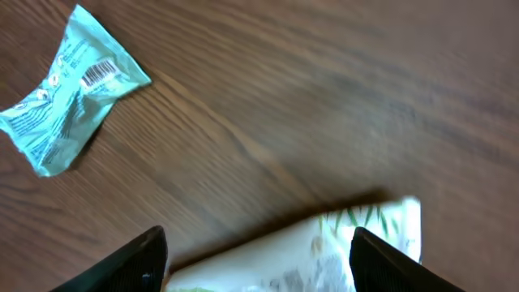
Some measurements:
1. If y counts upward from the bottom of the image, does max(y of the barcode, y of the packet seen at <51, 122>) equal the y of the barcode?
yes
2. If fog creeps into the image from the top edge, which of the packet seen at <51, 122> or the barcode is swallowed first?
the barcode
